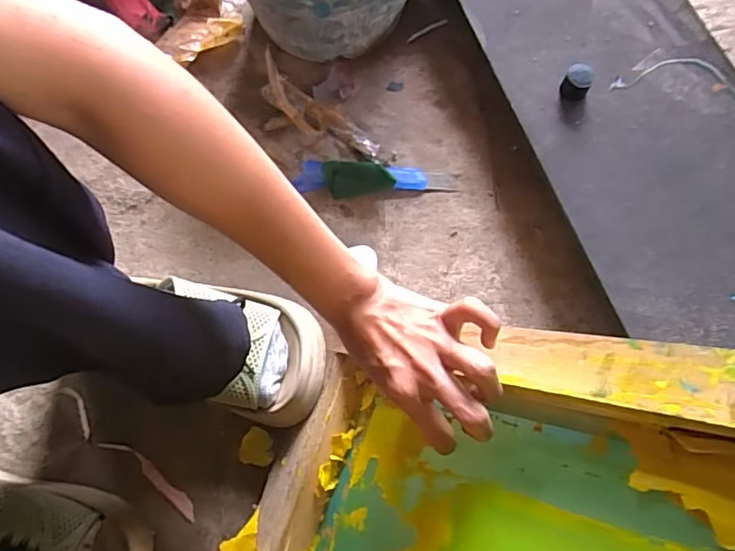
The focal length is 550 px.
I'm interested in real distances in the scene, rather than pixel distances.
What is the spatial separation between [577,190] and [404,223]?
0.158m

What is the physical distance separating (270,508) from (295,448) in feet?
0.158

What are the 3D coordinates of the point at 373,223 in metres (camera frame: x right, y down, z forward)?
(0.005, -0.052, 0.535)

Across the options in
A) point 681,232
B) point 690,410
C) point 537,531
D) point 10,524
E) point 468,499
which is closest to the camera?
point 690,410

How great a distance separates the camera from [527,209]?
539 millimetres

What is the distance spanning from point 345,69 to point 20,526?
512 mm

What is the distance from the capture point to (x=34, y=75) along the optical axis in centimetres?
22.2

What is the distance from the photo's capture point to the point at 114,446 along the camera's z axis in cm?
48.0

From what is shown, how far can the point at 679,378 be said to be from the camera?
276 mm

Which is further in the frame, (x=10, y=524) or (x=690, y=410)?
(x=10, y=524)

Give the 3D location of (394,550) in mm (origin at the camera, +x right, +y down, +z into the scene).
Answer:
(18, 190, 384)

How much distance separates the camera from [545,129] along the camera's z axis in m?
0.506

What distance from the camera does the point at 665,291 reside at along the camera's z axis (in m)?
0.461

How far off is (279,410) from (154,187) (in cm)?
21.8

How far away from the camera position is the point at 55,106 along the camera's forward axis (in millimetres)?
240

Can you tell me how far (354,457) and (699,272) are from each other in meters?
0.323

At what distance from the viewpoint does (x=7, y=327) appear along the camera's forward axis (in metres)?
0.222

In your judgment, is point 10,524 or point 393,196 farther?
point 393,196

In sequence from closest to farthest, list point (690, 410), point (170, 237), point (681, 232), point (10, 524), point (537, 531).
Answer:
point (690, 410) → point (537, 531) → point (10, 524) → point (681, 232) → point (170, 237)

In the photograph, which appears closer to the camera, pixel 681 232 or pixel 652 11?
pixel 681 232

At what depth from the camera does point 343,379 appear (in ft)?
1.484

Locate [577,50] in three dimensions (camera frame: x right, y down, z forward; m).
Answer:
(0.200, -0.216, 0.527)

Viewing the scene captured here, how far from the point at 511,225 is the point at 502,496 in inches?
10.54
